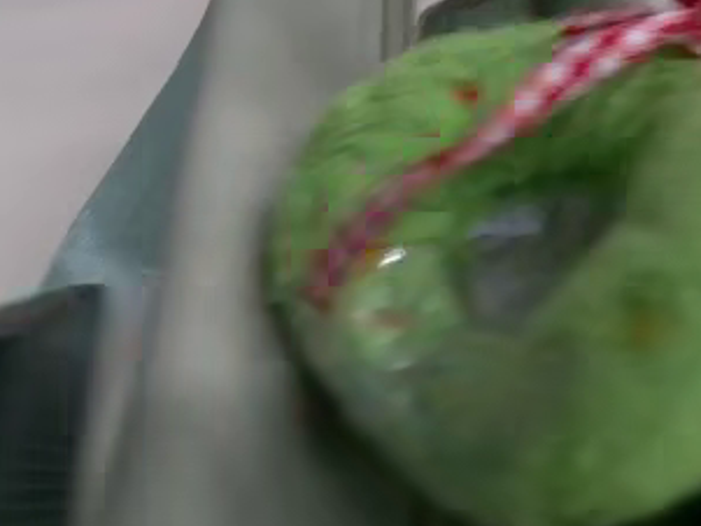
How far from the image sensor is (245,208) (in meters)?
0.099

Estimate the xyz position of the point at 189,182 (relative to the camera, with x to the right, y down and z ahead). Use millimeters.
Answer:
(-18, -9, 100)

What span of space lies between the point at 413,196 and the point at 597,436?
0.029m

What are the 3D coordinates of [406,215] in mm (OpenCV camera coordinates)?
(5, -4, 83)

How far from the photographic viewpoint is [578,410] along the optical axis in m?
0.063

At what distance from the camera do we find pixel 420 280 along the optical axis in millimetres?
82

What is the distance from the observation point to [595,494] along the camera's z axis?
2.51 inches

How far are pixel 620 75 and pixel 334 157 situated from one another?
0.090 feet

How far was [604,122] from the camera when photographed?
79mm

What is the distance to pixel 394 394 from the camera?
7.6cm

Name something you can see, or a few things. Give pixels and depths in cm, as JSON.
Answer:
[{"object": "red-checked ribbon", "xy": [618, 47], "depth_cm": 7.9}]

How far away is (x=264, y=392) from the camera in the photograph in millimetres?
85

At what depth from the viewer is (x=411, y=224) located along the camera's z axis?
0.273ft
